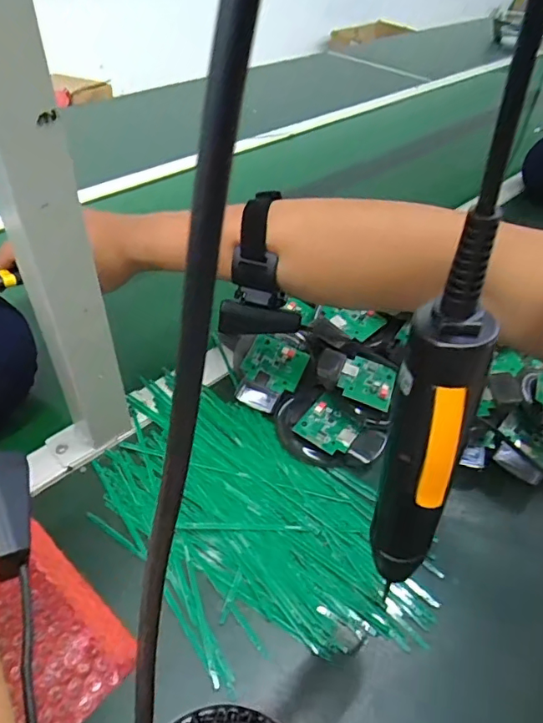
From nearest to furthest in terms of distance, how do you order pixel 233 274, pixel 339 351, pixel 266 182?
pixel 233 274
pixel 339 351
pixel 266 182

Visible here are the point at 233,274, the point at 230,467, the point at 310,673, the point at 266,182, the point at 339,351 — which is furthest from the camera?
the point at 266,182

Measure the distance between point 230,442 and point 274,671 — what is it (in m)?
0.20

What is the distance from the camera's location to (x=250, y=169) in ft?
3.72

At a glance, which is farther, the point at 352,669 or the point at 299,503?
the point at 299,503

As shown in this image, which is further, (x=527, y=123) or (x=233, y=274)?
(x=527, y=123)

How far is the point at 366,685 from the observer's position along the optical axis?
0.35m

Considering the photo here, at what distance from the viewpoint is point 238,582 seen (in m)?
0.39

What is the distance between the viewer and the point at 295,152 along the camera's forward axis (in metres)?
1.13

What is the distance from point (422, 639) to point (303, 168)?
1.05 metres

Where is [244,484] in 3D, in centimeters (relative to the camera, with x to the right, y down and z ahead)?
(-2.4, 10.8, 44.4)

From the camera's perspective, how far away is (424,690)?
1.149ft

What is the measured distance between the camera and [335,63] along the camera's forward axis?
1.56m

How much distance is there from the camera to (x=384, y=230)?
35.5 cm

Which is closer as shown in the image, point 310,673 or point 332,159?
point 310,673

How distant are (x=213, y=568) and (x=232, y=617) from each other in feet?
0.13

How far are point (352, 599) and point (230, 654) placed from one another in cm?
9.8

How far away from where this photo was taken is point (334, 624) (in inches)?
14.56

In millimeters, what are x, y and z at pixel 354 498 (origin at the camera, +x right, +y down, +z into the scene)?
(73, 120, 442)

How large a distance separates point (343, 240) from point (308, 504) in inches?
8.74

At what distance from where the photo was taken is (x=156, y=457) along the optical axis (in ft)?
1.53

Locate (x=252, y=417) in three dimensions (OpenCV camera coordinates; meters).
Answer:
(-0.019, 0.056, 0.502)

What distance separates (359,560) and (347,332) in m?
0.24
